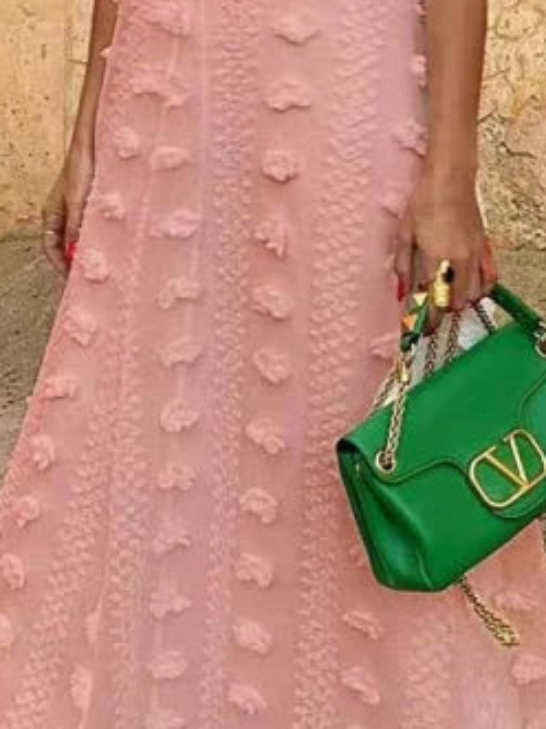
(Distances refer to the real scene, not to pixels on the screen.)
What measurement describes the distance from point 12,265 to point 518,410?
172 inches

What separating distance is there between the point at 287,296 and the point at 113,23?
429 mm

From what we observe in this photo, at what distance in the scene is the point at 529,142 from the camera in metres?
4.83

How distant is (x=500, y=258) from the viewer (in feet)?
16.1

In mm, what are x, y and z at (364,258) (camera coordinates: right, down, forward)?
(96, -111, 1883)

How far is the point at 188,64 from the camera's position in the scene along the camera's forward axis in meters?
1.93

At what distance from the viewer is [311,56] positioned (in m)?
1.86

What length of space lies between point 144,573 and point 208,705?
16cm

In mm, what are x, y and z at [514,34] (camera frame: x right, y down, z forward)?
(654, -894, 4802)

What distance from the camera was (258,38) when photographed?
1879 mm

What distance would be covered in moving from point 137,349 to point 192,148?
0.76 ft

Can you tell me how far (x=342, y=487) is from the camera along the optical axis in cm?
191

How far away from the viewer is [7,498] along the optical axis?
2.09 meters

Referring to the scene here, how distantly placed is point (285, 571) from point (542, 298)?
9.32ft

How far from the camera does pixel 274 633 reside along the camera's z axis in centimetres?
197

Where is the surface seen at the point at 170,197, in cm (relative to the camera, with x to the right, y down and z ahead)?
(-11, -18, 195)

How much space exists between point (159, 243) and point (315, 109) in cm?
24

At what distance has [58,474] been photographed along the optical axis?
203 centimetres
